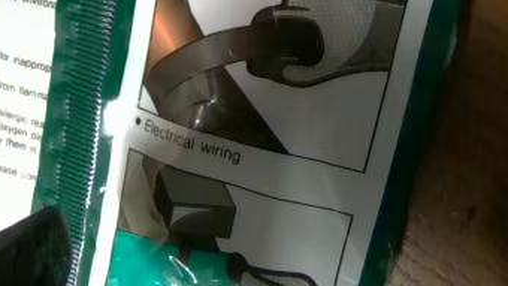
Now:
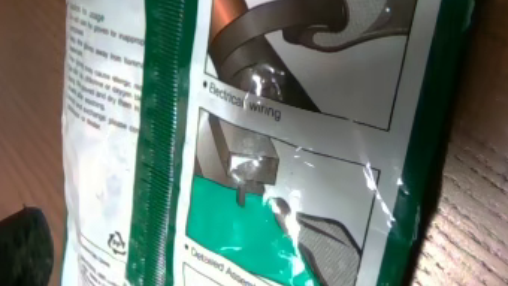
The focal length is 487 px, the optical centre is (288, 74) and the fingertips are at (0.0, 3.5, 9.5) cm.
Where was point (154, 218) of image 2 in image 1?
out of view
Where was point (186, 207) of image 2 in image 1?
[103, 270]
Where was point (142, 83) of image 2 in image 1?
[45, 118]
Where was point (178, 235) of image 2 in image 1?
out of view
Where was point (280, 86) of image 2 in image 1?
[240, 124]
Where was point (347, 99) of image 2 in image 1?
[318, 139]
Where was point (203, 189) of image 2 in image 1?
[131, 247]
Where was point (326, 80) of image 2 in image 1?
[295, 118]
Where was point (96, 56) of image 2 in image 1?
out of view
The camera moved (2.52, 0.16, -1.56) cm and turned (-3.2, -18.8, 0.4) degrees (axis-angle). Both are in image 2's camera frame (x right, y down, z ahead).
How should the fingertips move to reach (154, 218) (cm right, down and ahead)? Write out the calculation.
Match in image 1: out of view, so can't triangulate
Depth by eye ≈ 14.4 cm
Right of the camera = (x - centre x) * depth / focal length = (154 - 288) * 14.4 / 487 = -4.0 cm
Down from the camera = (y - centre y) * depth / focal length = (218 - 74) * 14.4 / 487 = 4.3 cm
From the fingertips = (right, down, depth) - fingertips = (-4.0, 4.3, 14.4) - (0.0, 3.5, 9.5) = (-4.0, 0.8, 4.9) cm
Between the fingers? no
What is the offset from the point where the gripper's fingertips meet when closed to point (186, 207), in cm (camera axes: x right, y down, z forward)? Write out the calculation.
Match in image 1: (103, 270)
Lens distortion: small
With the camera's turn undone = (103, 270) rotated by (3.2, 18.8, -0.4) degrees = (274, 228)
Parallax in x = 274 - 186 = 88 px
Pixels from centre = 274 - 288 = -14 px
Depth = (focal length * move right - pixels from centre * move ahead) / parallax = (487 * 2.52 - (-14) * (-1.56)) / 88 = (1227.24 - 21.84) / 88 = 1205.4 / 88 = 13.7 cm
Right of the camera = (x - centre x) * depth / focal length = (186 - 288) * 13.7 / 487 = -2.9 cm
Down from the camera = (y - centre y) * depth / focal length = (207 - 74) * 13.7 / 487 = 3.7 cm
From the fingertips = (right, down, depth) - fingertips = (-2.9, 3.7, 13.7) - (0.0, 3.5, 9.5) = (-2.9, 0.2, 4.2) cm
Between the fingers? no
